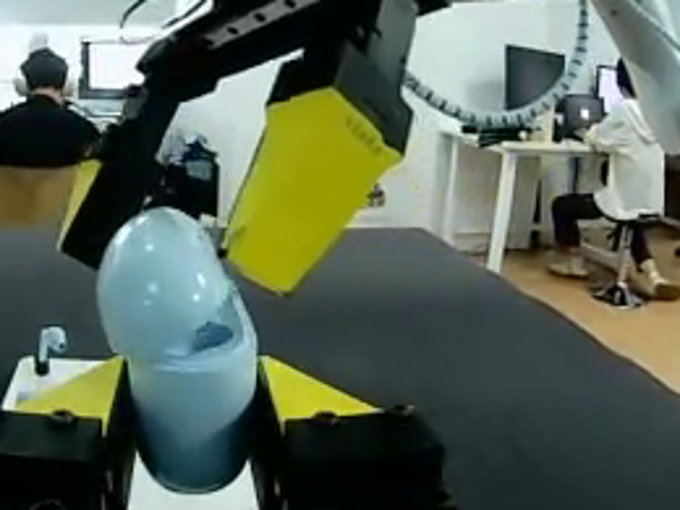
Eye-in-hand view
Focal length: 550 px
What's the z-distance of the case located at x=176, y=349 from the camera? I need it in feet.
0.3 ft
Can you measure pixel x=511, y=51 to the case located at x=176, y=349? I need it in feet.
9.8 ft
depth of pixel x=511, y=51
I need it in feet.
8.9 ft
